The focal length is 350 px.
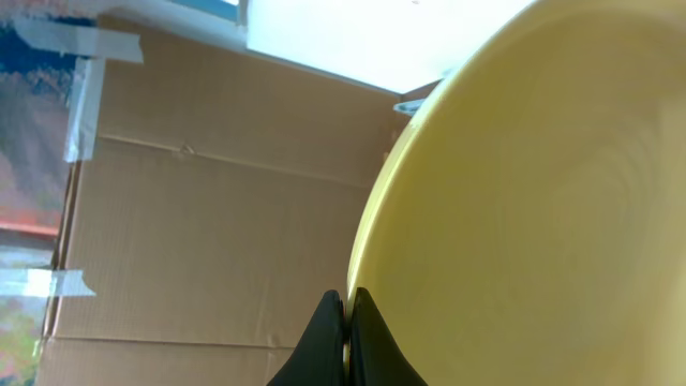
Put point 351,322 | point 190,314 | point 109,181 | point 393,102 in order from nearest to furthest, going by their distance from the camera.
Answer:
point 351,322
point 109,181
point 190,314
point 393,102

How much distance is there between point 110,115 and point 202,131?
6.22 inches

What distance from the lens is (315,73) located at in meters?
0.721

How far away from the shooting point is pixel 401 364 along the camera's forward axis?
0.190ft

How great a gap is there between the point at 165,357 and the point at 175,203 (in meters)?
0.317

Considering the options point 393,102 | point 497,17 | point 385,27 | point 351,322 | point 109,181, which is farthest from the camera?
point 393,102

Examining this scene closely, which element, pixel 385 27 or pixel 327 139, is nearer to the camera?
pixel 385 27

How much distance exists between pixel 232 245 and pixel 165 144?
0.235 m

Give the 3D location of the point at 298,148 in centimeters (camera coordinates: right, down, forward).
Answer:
(-8.6, -8.9, 72.9)

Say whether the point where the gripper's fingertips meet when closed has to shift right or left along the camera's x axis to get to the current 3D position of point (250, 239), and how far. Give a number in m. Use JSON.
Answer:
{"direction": "left", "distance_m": 0.186}

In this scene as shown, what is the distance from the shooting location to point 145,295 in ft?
2.223

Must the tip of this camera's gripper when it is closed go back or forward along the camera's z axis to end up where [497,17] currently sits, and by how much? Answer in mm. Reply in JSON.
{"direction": "forward", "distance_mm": 301}

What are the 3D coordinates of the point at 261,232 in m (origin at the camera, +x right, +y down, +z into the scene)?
(-0.164, 0.085, 0.727)

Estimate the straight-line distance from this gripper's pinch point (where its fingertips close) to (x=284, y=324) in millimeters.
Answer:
726

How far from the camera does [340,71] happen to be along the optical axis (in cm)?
71.4

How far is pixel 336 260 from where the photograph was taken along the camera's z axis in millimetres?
779

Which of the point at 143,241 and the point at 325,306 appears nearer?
the point at 325,306

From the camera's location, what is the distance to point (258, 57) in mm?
687

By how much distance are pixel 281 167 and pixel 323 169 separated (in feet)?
0.292

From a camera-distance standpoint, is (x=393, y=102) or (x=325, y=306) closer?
(x=325, y=306)

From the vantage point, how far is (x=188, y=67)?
2.147 ft

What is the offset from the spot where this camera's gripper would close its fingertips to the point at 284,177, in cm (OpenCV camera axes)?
(-11.5, -6.4, 63.3)

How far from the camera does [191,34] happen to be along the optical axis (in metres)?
0.648

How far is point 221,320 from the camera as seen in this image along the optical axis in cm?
72.4

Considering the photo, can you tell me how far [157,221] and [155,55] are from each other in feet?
1.022

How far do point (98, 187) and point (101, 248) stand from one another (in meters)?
0.115

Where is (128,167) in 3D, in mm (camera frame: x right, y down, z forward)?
(-396, -44, 646)
